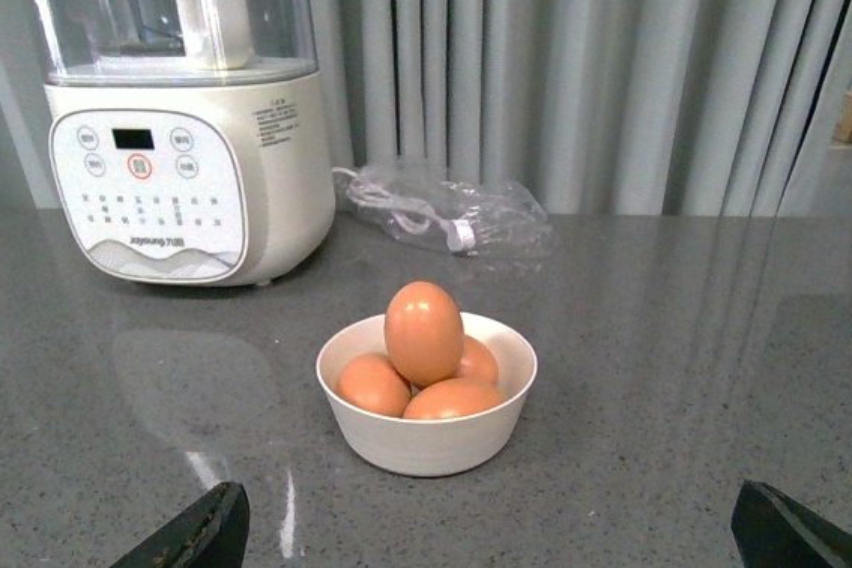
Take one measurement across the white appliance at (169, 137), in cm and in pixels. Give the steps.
True size: about 21.2 cm
Endpoints: (51, 150), (323, 122)
Apparent size = sqrt((323 - 51)^2 + (150 - 122)^2) = 273 px
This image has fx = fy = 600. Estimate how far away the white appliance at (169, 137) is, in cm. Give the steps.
Distance = focal length * true size / apparent size = 600 * 21.2 / 273 = 46.6 cm
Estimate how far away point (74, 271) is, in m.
0.57
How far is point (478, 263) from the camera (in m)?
0.58
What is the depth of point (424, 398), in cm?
30.1
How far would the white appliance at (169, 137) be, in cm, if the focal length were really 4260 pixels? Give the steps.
Distance = focal length * true size / apparent size = 4260 * 21.2 / 273 = 330.8 cm
